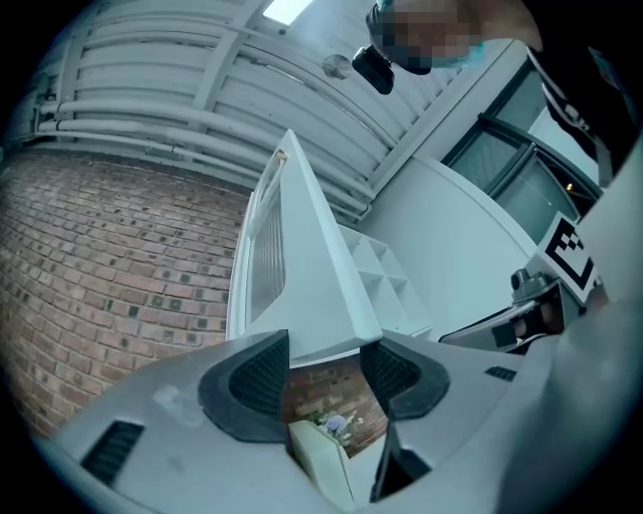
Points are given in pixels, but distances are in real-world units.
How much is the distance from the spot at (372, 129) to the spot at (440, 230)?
Just about 1.220 m.
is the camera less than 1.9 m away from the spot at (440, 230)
yes
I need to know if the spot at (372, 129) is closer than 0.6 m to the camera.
no
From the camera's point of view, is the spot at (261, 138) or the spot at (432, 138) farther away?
It's the spot at (432, 138).
